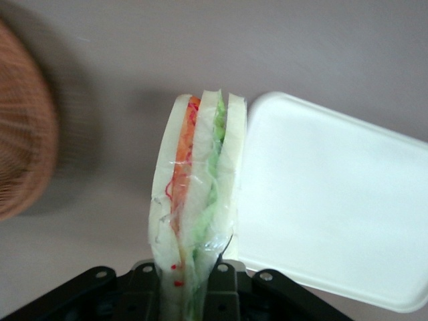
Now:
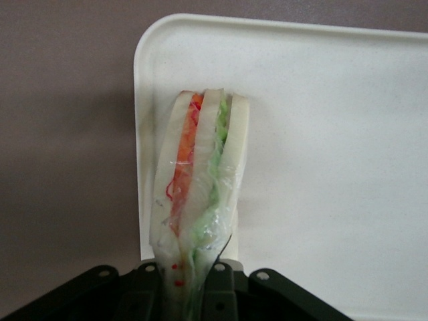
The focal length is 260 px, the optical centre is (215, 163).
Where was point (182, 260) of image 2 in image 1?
moved
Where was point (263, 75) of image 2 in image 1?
[315, 132]
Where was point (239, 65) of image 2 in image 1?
[304, 124]
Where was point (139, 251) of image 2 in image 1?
hidden
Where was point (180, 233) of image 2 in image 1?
moved
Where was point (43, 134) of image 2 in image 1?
hidden
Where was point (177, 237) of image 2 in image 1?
moved
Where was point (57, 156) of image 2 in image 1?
hidden
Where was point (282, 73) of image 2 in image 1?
[325, 133]
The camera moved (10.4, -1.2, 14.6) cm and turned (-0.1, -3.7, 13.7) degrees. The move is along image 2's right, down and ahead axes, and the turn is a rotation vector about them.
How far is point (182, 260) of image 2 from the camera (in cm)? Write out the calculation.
Match in image 1: it moved, so can't triangulate
Depth by eye: about 11.1 cm
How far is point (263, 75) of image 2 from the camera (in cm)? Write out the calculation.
Match in image 1: (315, 132)
Lens distortion: small
Without the rotation = (315, 132) rotated by (0.1, 3.7, -13.7) degrees = (324, 105)
Disparity in x = 324 - 263 = 61 px
Pixels from centre = 324 - 215 = 109 px
Depth = (focal length * move right - pixels from centre * move ahead) / disparity = (260 * 10.4 - 109 * 14.6) / 61 = (2704 - 1591.4) / 61 = 1112.6 / 61 = 18.2 cm
